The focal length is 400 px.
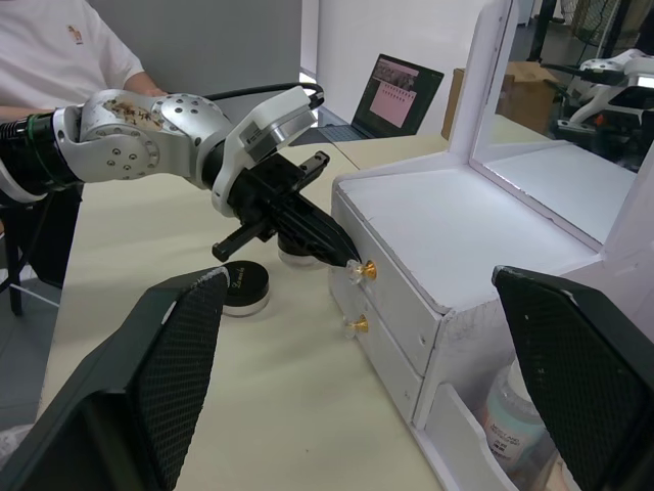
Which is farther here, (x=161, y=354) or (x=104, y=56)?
(x=104, y=56)

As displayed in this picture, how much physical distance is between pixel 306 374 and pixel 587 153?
0.32 meters

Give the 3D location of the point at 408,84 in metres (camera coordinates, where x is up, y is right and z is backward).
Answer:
(0.407, 0.210, -1.030)

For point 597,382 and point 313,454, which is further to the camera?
point 313,454

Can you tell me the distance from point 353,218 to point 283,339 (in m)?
0.12

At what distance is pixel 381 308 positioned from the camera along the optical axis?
27.3 cm

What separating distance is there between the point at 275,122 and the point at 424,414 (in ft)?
0.68

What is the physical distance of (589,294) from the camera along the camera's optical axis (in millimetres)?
76

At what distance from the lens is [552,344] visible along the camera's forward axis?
79 millimetres

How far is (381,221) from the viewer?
275 mm

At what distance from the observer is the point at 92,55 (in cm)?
95.8

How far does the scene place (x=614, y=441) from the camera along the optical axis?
0.209 feet

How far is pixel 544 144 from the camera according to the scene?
1.236 ft

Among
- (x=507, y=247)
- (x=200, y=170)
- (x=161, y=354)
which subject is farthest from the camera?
(x=200, y=170)

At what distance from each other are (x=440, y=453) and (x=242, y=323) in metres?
0.19

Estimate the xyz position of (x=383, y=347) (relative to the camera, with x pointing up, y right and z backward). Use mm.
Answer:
(-74, 41, -285)

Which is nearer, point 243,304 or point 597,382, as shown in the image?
point 597,382

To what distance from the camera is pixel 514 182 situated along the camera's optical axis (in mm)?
310

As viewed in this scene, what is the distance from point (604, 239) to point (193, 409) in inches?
10.38

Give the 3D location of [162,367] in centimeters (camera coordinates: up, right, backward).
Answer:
(-2.1, -2.7, -6.6)

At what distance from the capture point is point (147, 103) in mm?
307

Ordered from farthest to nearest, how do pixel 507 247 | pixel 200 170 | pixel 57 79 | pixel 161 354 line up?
pixel 57 79, pixel 200 170, pixel 507 247, pixel 161 354

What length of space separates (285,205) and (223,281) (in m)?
0.20
